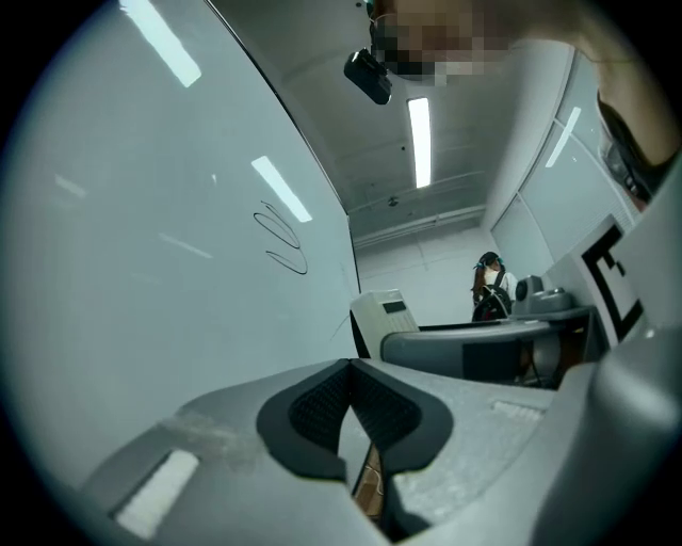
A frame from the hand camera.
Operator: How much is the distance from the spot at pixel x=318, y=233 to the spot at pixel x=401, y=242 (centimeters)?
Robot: About 309cm.
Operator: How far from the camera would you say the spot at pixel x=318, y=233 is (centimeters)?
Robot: About 36cm.
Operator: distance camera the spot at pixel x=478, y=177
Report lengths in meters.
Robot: Close to 2.15m.
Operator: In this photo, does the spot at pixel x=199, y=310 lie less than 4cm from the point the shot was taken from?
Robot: no
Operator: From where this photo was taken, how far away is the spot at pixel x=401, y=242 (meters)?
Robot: I'd say 3.14m.
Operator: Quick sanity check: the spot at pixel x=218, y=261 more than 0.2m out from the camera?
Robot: no
